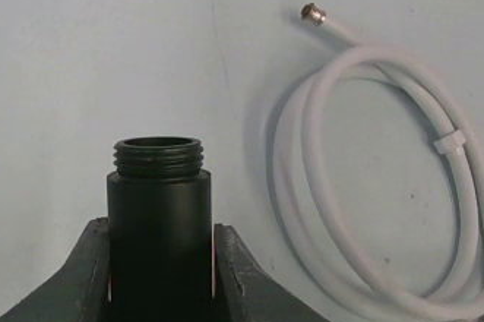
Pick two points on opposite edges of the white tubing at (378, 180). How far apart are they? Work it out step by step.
True span ≈ 22.3 cm
Edge pixels: (317, 73), (457, 318)
Apparent span = sqrt((457 - 317)^2 + (318 - 73)^2) = 282 px
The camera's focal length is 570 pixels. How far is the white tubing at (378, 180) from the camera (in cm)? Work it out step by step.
Depth = focal length * true span / apparent span = 570 * 22.3 / 282 = 45.1 cm
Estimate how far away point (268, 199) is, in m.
0.42
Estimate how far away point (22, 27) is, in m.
0.40
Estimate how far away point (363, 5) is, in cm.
54.9
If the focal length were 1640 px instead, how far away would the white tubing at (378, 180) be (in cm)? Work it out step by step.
Depth = focal length * true span / apparent span = 1640 * 22.3 / 282 = 129.7 cm
